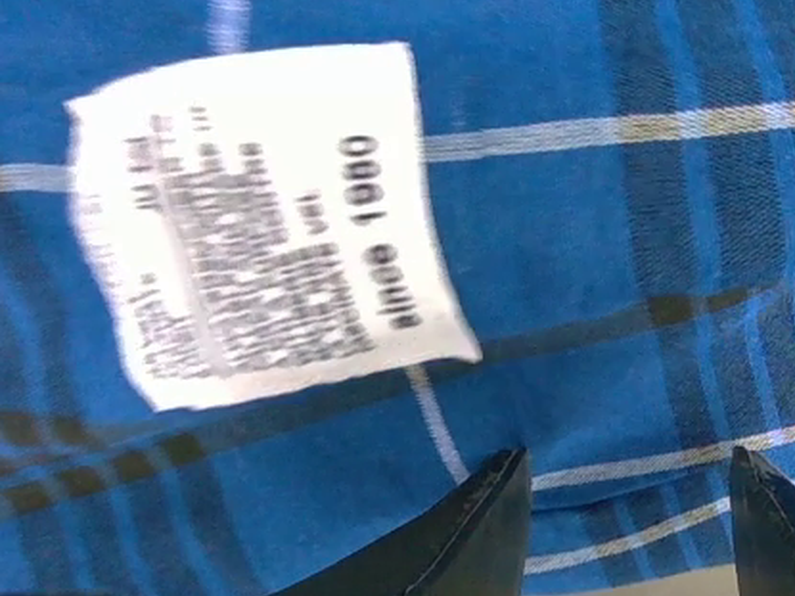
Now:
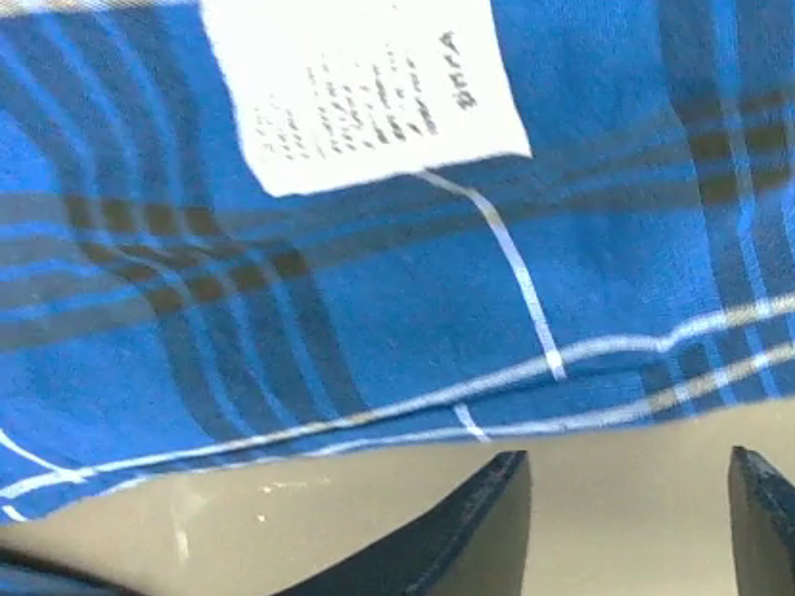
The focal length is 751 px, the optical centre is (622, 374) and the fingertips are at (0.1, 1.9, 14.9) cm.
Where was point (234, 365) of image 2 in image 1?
[112, 569]
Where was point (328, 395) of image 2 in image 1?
[228, 595]
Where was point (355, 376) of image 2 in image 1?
[260, 573]
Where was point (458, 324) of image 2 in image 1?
[376, 508]
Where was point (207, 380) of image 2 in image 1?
[78, 586]
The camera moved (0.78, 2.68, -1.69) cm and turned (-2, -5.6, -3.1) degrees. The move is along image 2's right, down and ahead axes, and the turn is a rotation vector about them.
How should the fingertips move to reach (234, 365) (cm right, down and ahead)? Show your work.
Match in image 1: (112, 569)
Lens distortion: small
Corrected for the turn = (112, 569) rotated by (2, 5.6, 3.1) degrees = (208, 507)
Parallax in y = 507 − 365 = 142 px
Pixels from centre = 507 − 374 = 133 px
Depth = (focal length × move down − pixels from centre × move ahead) / parallax = (751 × 2.68 − 133 × (-1.69)) / 142 = (2012.68 − (-224.77)) / 142 = 2237.45 / 142 = 15.8 cm
Right of the camera = (x − centre x) × depth / focal length = (234 − 622) × 15.8 / 751 = -8.2 cm
Down from the camera = (y − centre y) × depth / focal length = (365 − 374) × 15.8 / 751 = -0.2 cm
Offset = (right, down, depth) − fingertips = (-8.2, -0.2, 15.8) − (0.1, 1.9, 14.9) = (-8.3, -2.1, 0.9) cm
If I closed now, would that point be between the fingertips? no
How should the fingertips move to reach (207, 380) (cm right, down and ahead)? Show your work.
Match in image 1: (78, 586)
Lens distortion: small
Corrected for the turn = (78, 586) rotated by (2, 5.6, 3.1) degrees = (178, 520)
Parallax in y = 520 − 380 = 140 px
Pixels from centre = 520 − 374 = 146 px
Depth = (focal length × move down − pixels from centre × move ahead) / parallax = (751 × 2.68 − 146 × (-1.69)) / 140 = (2012.68 − (-246.74)) / 140 = 2259.42 / 140 = 16.1 cm
Right of the camera = (x − centre x) × depth / focal length = (207 − 622) × 16.1 / 751 = -8.9 cm
Down from the camera = (y − centre y) × depth / focal length = (380 − 374) × 16.1 / 751 = 0.1 cm
Offset = (right, down, depth) − fingertips = (-8.9, 0.1, 16.1) − (0.1, 1.9, 14.9) = (-9.0, -1.8, 1.2) cm
If I closed now, would that point be between the fingertips? no
